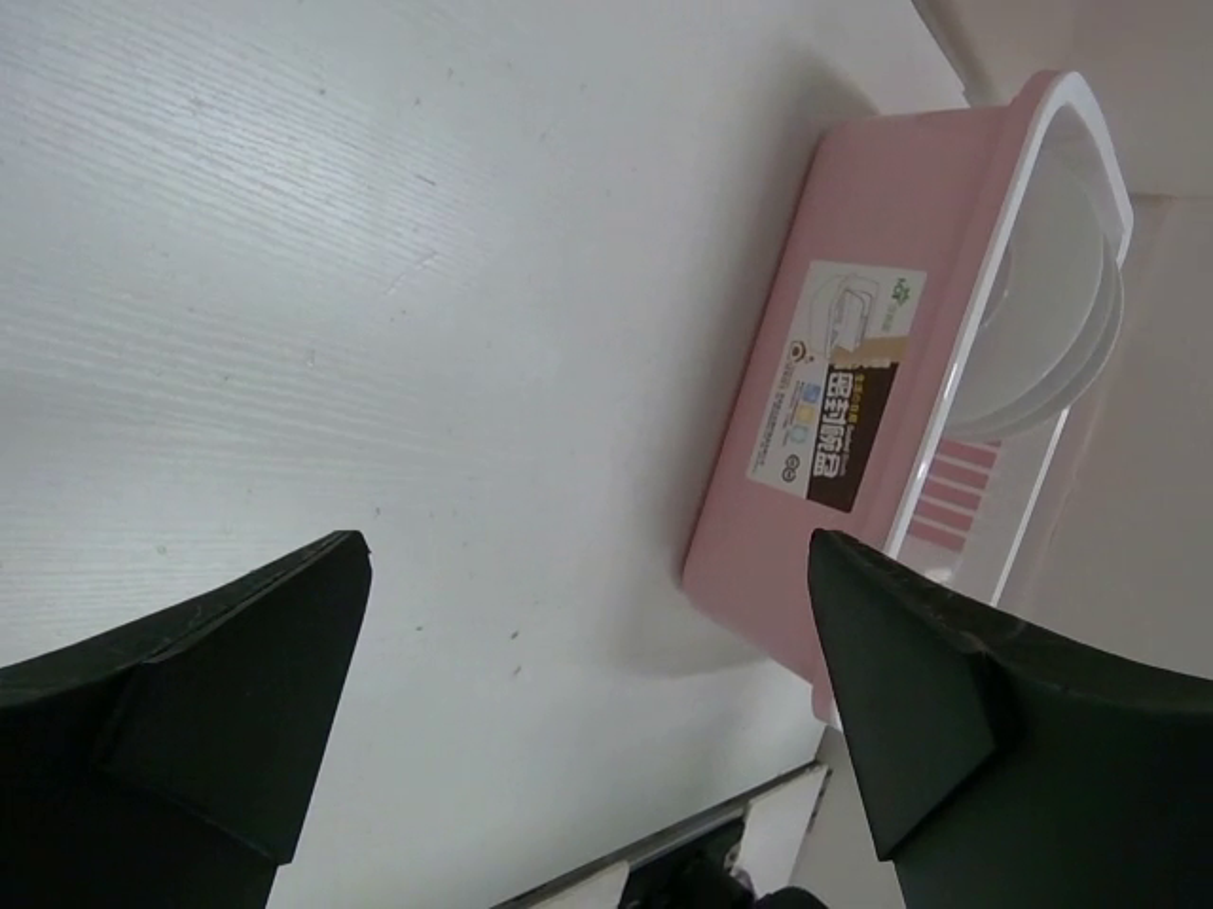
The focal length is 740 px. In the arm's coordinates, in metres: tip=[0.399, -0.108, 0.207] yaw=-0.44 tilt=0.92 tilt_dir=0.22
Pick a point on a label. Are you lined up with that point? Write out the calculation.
Label: pixel (853, 320)
Spot straight below the gripper: (228, 379)
Offset right in the image ≈ 0.339 m
Offset up in the image ≈ -0.016 m (as if seen from straight overhead; perspective puts the point's pixel above the landing spot)
Image right, in the arm's axes = (cos(yaw), sin(yaw)) = (cos(-0.44), sin(-0.44)) = (0.905, -0.426)
Image up, in the arm's axes = (-sin(yaw), cos(yaw)) = (0.426, 0.905)
Move = offset right · image right + offset up · image up = 0.339 · (0.905, -0.426) + (-0.016) · (0.426, 0.905) = (0.300, -0.159) m
Goal = tip + move = (0.399, -0.108) + (0.300, -0.159) = (0.699, -0.267) m
Distance to move = √(0.300² + (-0.159)²) = 0.340 m
Lined up (within 0.02 m)? 0.340 ≥ 0.02, so no
